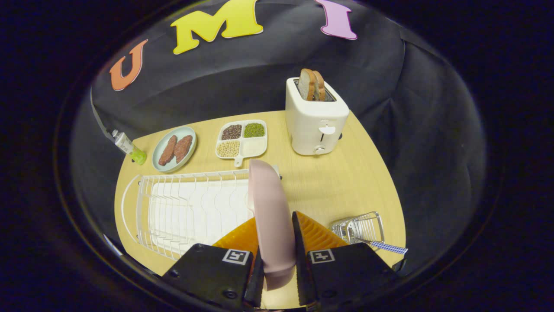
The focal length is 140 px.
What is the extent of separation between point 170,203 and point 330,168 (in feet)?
1.600

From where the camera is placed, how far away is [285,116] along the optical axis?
0.501m

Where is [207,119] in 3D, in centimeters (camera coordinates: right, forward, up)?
(-33.5, 54.7, 20.8)

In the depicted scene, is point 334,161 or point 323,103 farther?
point 334,161

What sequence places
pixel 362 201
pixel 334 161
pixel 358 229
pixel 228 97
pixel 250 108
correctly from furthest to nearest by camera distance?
pixel 250 108
pixel 228 97
pixel 334 161
pixel 362 201
pixel 358 229

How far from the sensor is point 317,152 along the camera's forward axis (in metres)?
0.368

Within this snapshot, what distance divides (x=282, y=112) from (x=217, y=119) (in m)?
0.265

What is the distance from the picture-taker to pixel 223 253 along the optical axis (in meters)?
0.058

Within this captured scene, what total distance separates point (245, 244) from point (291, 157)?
0.332 metres

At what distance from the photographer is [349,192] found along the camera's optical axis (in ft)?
1.077

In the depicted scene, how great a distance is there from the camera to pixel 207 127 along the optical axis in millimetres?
478

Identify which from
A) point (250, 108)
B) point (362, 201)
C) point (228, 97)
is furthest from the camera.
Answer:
point (250, 108)

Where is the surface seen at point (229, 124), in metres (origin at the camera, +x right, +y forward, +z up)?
(-0.190, 0.477, 0.149)

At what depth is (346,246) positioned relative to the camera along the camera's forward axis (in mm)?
62

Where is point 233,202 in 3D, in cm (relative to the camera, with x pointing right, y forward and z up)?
(-11.5, 31.1, -11.9)

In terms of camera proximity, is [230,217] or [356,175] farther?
[356,175]

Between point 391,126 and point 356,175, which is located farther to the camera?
point 391,126

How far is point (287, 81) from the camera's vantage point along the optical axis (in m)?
0.354

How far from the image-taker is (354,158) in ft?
1.278

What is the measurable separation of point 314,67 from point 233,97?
0.352 meters

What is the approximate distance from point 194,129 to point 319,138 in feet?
1.566

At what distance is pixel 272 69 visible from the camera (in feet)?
1.338

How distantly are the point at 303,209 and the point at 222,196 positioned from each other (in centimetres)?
20.5
